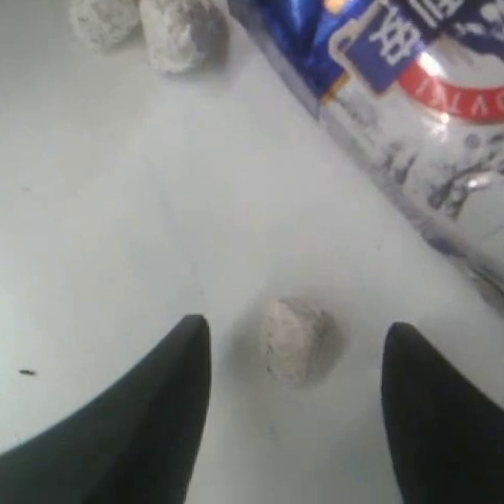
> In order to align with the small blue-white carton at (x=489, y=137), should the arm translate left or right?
Right.
